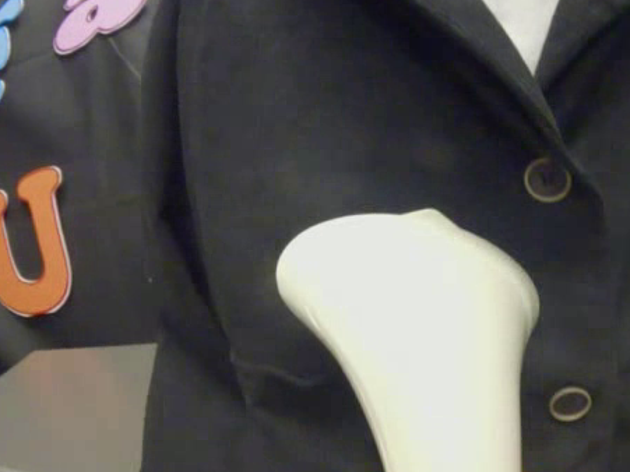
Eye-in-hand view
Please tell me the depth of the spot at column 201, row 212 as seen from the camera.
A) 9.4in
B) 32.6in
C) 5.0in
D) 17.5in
A) 9.4in
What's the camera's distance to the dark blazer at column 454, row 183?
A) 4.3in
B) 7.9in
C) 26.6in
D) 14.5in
B) 7.9in
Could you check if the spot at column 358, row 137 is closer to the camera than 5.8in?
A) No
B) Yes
A) No
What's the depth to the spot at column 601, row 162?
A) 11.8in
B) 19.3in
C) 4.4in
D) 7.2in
D) 7.2in
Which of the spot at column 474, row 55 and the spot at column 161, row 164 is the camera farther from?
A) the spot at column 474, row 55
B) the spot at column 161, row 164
B) the spot at column 161, row 164
